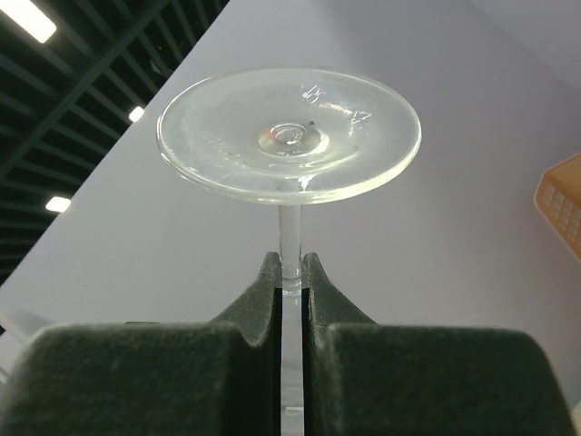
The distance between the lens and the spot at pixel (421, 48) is 25.3 in.
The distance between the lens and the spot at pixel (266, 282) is 4.3 in.
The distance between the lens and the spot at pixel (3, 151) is 76.1 in.
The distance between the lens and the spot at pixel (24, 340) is 27.2 in.
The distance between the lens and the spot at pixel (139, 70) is 93.4 in.
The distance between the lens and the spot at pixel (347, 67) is 25.5 in.
